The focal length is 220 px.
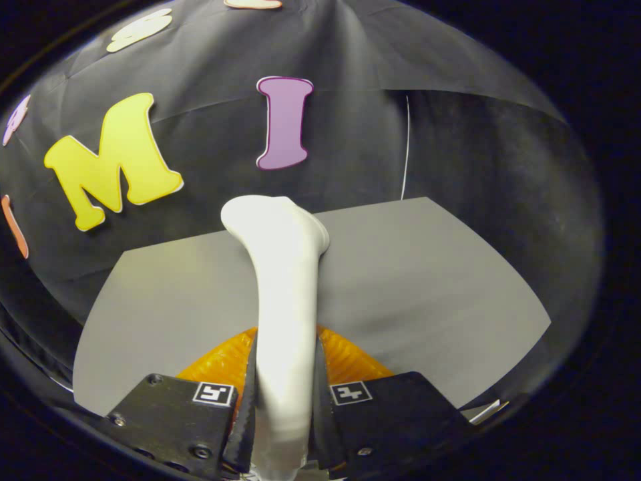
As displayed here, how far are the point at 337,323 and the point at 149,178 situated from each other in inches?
20.25

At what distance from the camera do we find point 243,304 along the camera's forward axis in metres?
0.17

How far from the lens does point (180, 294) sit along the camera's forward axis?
0.563ft

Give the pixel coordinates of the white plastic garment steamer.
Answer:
[282,294]

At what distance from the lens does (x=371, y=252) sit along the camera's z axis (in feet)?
0.73

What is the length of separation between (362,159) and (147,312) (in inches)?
24.86

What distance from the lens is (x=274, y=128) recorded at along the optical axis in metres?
0.47

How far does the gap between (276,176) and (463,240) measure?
48.2cm

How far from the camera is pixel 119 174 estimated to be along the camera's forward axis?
306 mm

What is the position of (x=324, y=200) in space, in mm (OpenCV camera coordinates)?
(13, -142, 654)

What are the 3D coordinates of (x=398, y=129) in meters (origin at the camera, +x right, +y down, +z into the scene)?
(0.233, -0.351, 0.494)

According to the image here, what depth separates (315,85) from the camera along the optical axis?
0.42 meters

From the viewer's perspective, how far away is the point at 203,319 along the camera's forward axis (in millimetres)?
148

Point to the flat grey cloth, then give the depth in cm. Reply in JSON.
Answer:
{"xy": [422, 280], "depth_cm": 18.2}

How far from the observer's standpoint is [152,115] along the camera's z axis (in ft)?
0.92

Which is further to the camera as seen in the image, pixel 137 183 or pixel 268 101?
pixel 268 101

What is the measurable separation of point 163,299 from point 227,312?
3.03 inches

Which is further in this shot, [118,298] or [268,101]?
[268,101]

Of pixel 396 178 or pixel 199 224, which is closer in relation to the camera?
pixel 199 224
